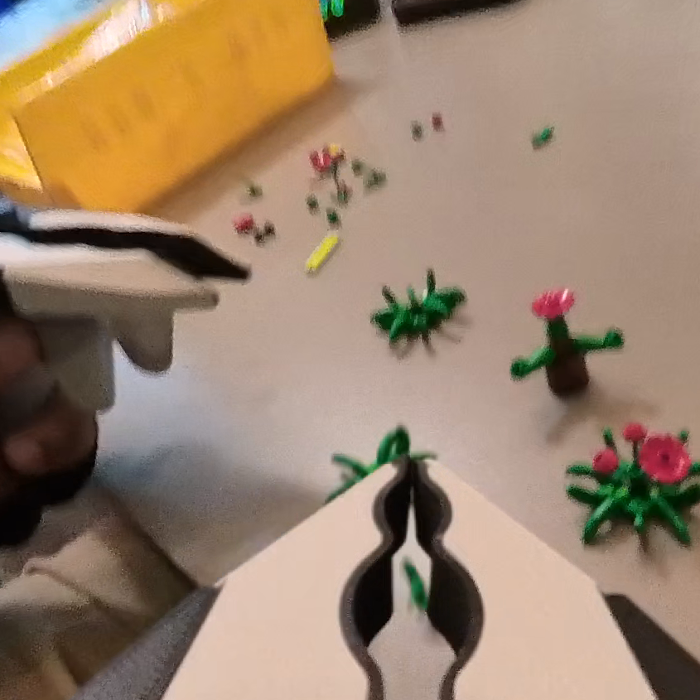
**Give me the depth of the point at (x=196, y=337). Measure in centimetres.**
I'd say 40.6 cm.

**What margin of depth does the point at (x=452, y=193) have over the point at (x=524, y=699), in centimetres?**
The gap is 35.6 cm.

**How far is the point at (x=323, y=610) from me, looking through this camera, in centimetres?**
Its depth is about 8.6 cm.

**Estimate depth: the point at (x=610, y=145). Measure in centimetres.**
Maybe 39.7 cm.

**the point at (x=504, y=109) or the point at (x=417, y=292) nearer to camera**
It looks like the point at (x=417, y=292) is nearer.

